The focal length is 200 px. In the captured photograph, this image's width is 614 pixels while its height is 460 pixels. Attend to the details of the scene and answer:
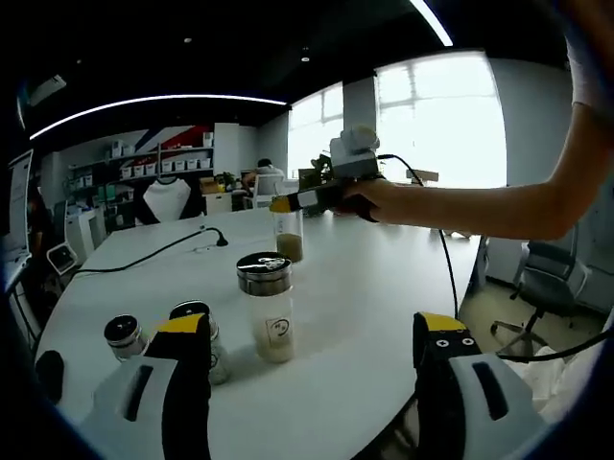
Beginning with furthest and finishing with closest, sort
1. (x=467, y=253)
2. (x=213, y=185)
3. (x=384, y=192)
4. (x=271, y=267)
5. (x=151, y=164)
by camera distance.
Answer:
(x=151, y=164)
(x=213, y=185)
(x=467, y=253)
(x=384, y=192)
(x=271, y=267)

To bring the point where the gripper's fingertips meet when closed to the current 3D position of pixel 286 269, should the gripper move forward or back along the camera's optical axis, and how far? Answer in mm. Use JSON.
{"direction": "forward", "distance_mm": 52}

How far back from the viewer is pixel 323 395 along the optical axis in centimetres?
14.9

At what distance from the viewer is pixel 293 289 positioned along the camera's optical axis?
1.164ft

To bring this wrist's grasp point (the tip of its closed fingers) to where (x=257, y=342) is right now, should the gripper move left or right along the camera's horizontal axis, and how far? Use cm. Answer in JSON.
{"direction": "left", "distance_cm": 5.8}

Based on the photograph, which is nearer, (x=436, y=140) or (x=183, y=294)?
(x=183, y=294)

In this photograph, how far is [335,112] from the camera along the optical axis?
117.81 inches

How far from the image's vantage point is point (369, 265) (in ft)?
1.47

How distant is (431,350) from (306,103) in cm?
429.3

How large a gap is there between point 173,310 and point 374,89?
3.09m

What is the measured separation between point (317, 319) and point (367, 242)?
39.2 cm

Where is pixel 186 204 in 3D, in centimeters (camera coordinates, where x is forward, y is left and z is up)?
(102.7, 75.7, 13.9)

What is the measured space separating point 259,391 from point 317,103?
4.02 metres

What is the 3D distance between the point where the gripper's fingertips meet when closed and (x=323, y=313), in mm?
181

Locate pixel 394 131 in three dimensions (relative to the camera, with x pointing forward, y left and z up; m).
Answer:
(2.275, -1.062, 1.259)

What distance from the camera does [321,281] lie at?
1.269 feet

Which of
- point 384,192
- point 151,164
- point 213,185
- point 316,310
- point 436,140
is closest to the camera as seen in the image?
point 384,192

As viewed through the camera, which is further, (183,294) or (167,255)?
(167,255)

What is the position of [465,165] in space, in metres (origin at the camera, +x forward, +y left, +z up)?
(1.665, -1.665, 0.685)

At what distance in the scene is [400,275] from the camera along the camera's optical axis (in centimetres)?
39.8

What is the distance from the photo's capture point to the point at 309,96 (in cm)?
329.7

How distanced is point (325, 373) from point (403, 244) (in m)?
0.50

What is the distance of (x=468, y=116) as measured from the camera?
1.47m

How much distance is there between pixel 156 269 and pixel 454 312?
0.63 m

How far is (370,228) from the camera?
79.1 centimetres

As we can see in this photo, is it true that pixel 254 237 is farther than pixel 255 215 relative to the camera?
No

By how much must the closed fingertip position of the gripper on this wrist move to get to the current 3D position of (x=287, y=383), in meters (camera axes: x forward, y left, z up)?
(0.038, 0.025, -0.112)
